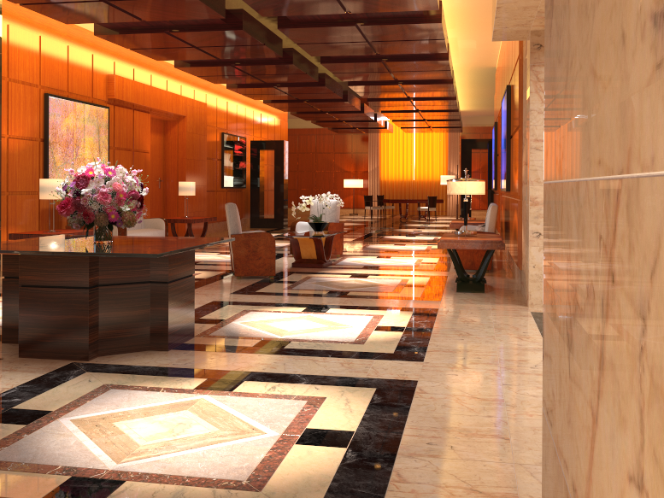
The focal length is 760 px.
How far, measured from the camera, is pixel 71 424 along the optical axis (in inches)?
150

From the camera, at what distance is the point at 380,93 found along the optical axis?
1673 centimetres

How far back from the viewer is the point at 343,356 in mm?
5339

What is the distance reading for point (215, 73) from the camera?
13.8 m

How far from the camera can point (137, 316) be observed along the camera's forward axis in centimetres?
541

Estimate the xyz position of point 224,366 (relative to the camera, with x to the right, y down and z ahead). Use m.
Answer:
(-0.70, 0.77, 5.01)

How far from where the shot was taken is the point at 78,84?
12.3 metres

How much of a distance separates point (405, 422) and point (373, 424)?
6.6 inches

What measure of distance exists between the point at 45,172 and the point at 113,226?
6381 millimetres

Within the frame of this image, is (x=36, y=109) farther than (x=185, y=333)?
Yes

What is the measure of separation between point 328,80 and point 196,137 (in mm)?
3468

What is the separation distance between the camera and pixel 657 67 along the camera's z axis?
0.76 m

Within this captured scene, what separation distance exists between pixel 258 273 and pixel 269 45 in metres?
3.78

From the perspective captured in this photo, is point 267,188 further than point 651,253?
Yes

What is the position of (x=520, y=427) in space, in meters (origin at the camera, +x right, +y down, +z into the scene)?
(0.93, 0.87, 3.81)

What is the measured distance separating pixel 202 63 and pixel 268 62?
121cm

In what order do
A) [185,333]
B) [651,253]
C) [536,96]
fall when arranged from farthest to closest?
[536,96], [185,333], [651,253]

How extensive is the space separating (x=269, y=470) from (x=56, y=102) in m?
9.81

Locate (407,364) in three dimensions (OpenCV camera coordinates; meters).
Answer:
(0.50, 0.76, 5.12)

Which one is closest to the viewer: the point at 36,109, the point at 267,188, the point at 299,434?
the point at 299,434

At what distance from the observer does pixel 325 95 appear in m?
17.1

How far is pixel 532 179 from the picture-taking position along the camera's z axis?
7449 millimetres

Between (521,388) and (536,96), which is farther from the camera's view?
(536,96)
